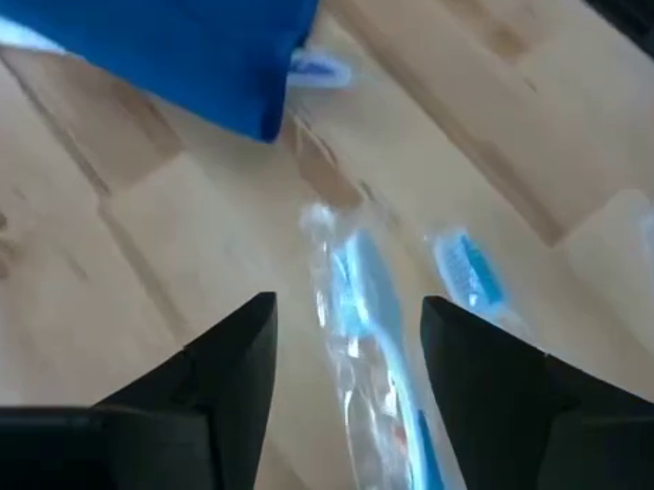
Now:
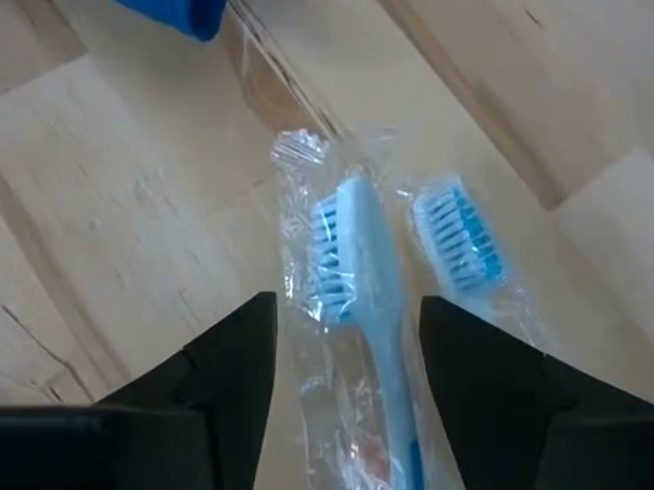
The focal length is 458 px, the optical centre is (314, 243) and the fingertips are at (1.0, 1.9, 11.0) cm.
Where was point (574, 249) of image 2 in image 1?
[573, 277]
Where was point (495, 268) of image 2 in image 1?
[496, 295]
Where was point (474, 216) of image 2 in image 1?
[479, 255]
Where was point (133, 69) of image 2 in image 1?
[219, 161]
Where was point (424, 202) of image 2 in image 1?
[442, 245]
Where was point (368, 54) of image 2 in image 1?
[394, 129]
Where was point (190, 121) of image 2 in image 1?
[262, 196]
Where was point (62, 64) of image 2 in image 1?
[170, 160]
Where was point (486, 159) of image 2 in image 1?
[494, 207]
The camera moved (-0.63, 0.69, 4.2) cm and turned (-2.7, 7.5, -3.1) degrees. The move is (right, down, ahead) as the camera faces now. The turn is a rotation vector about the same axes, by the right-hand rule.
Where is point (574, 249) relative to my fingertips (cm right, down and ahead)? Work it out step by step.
Same point in image 1: (573, 277)
Lens distortion: small
Without the rotation = (573, 277) rotated by (2.7, -7.5, 3.1) degrees = (497, 265)
Disparity in x = 497 − 574 = -77 px
Pixels from centre = 497 − 314 = 183 px
Depth = (focal length × move right − pixels from centre × move ahead) ÷ disparity = (458 × (-0.63) − 183 × 4.2) ÷ (-77) = (-288.54 − 768.6) ÷ (-77) = -1057.14 ÷ (-77) = 13.7 cm
Right of the camera = (x − centre x) × depth ÷ focal length = (574 − 314) × 13.7 ÷ 458 = 7.8 cm
Down from the camera = (y − centre y) × depth ÷ focal length = (249 − 243) × 13.7 ÷ 458 = 0.2 cm
Offset = (right, down, depth) − fingertips = (7.8, 0.2, 13.7) − (1.0, 1.9, 11.0) = (6.8, -1.7, 2.7) cm
Would closing now pinch that exact spot? no
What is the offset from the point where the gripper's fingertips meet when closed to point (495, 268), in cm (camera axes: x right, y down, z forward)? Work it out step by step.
Same point in image 1: (496, 295)
Lens distortion: small
Without the rotation = (496, 295) rotated by (2.7, -7.5, 3.1) degrees = (427, 279)
Disparity in x = 427 − 495 = -68 px
Pixels from centre = 427 − 314 = 113 px
Depth = (focal length × move right − pixels from centre × move ahead) ÷ disparity = (458 × (-0.63) − 113 × 4.2) ÷ (-68) = (-288.54 − 474.6) ÷ (-68) = -763.14 ÷ (-68) = 11.2 cm
Right of the camera = (x − centre x) × depth ÷ focal length = (495 − 314) × 11.2 ÷ 458 = 4.4 cm
Down from the camera = (y − centre y) × depth ÷ focal length = (268 − 243) × 11.2 ÷ 458 = 0.6 cm
Offset = (right, down, depth) − fingertips = (4.4, 0.6, 11.2) − (1.0, 1.9, 11.0) = (3.4, -1.3, 0.2) cm
Would closing now pinch that exact spot? maybe
